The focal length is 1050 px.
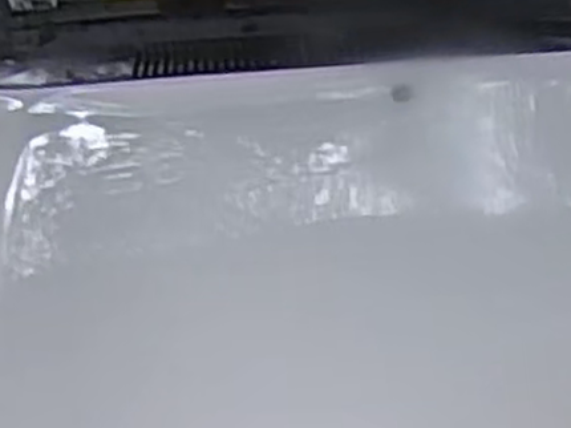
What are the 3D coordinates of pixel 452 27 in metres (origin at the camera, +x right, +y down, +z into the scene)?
(0.163, -0.182, 1.036)

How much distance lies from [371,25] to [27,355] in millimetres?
600

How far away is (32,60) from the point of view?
113.6 cm

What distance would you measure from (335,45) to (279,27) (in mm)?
99

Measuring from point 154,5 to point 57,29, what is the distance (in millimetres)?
117

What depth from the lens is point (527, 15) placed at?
1024 mm

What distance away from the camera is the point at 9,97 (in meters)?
1.00

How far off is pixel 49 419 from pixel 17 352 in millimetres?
56

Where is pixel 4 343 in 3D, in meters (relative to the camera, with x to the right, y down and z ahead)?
(-0.158, 0.073, 0.587)

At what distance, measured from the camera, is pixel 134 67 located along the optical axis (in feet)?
3.38

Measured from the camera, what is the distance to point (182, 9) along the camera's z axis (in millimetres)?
1139

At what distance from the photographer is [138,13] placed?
3.751 ft

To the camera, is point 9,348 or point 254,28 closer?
point 9,348

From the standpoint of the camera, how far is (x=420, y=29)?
40.95 inches

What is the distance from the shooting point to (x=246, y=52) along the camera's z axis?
1050 millimetres

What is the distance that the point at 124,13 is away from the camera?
3.762 feet

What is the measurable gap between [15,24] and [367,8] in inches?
15.94

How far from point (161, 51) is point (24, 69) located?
0.559ft

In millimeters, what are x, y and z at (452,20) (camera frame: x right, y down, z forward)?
(163, -189, 1038)

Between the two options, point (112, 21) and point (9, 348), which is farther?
point (112, 21)
